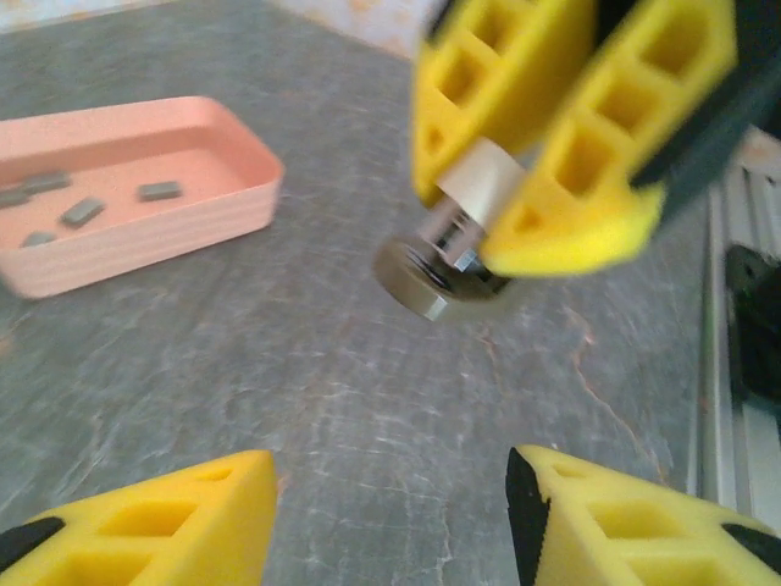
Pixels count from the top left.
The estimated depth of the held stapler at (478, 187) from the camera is eleven centimetres.
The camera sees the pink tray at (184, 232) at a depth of thirty centimetres.
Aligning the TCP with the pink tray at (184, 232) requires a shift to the left.
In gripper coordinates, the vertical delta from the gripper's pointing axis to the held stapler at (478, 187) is five centimetres up.
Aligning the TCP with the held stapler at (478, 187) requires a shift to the right.
